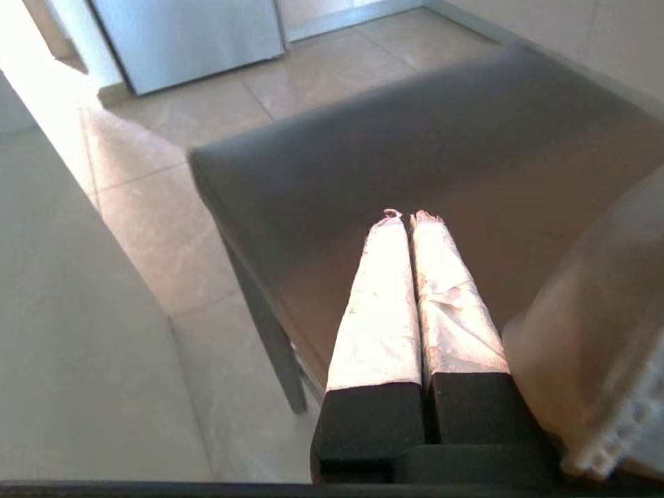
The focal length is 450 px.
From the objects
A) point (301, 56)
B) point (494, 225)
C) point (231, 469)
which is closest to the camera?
point (494, 225)

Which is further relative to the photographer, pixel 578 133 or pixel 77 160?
pixel 77 160

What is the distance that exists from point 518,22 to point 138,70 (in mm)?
1407

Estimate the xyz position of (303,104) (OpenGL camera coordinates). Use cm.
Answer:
(-10.5, 56.5, -176.4)

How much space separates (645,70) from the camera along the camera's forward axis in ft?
3.827

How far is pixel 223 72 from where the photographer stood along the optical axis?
6.560 ft

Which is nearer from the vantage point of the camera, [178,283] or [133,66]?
[178,283]

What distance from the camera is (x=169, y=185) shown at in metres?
1.413

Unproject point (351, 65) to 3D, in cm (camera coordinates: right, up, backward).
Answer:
(9.4, 81.5, -198.8)

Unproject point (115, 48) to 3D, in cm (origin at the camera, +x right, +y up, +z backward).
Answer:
(-78.0, 72.9, -169.1)

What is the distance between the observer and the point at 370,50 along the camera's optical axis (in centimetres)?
206.9

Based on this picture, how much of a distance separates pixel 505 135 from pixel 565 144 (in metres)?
0.042

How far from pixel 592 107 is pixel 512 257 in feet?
0.583

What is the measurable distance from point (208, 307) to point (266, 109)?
3.167ft

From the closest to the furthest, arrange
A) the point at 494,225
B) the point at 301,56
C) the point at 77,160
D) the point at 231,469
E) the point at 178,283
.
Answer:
the point at 494,225 → the point at 231,469 → the point at 178,283 → the point at 77,160 → the point at 301,56

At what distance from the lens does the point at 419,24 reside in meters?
1.983

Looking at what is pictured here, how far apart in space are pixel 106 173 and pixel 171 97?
507 millimetres

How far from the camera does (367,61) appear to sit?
6.594ft

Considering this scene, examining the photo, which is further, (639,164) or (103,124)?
(103,124)

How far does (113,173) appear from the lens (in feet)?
4.974

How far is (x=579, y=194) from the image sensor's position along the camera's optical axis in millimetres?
265

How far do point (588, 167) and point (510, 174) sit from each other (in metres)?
0.053

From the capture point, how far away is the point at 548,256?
23.7 centimetres
